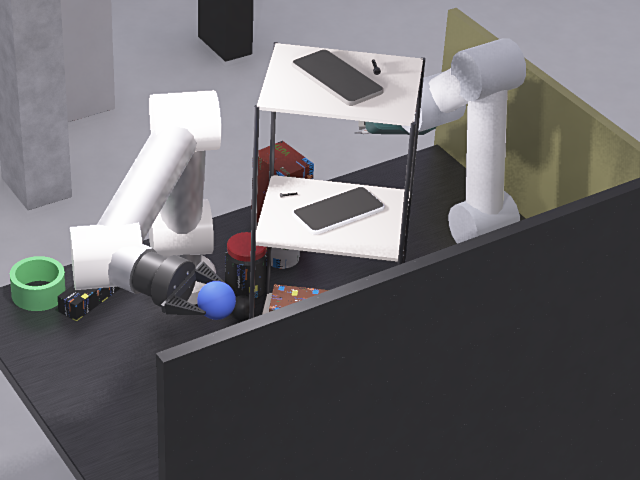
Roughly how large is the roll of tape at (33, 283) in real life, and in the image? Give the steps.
Real size ≈ 9.3 cm
Edge pixels: (10, 283), (64, 283)
Size in pixels = 64 - 10 = 54 px
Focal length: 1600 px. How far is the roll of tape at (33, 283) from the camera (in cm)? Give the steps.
Distance from the camera = focal length × real size / size in pixels = 1600 × 9.3 / 54 = 275.6 cm
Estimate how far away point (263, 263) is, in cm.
281.2
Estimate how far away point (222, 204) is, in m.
4.469
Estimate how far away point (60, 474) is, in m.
3.614
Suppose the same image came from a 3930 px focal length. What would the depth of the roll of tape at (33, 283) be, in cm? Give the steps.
Distance from the camera = focal length × real size / size in pixels = 3930 × 9.3 / 54 = 676.8 cm
